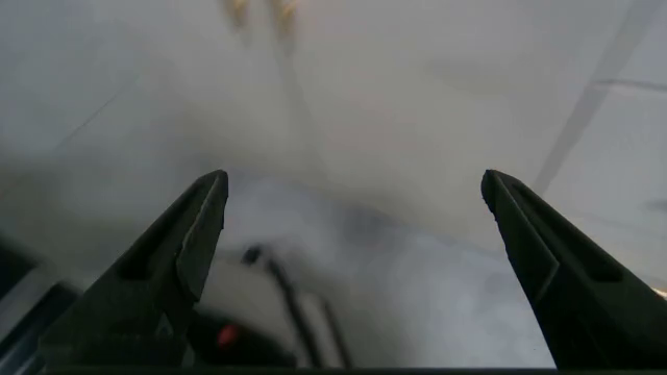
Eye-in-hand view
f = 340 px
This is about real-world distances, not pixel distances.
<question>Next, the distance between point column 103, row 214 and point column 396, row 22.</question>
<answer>0.822 m</answer>
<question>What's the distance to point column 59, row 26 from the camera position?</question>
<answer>0.625 m</answer>
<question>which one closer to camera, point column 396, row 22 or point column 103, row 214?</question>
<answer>point column 396, row 22</answer>
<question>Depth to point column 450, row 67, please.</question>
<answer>0.390 m</answer>
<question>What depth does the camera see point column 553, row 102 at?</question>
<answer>0.368 m</answer>
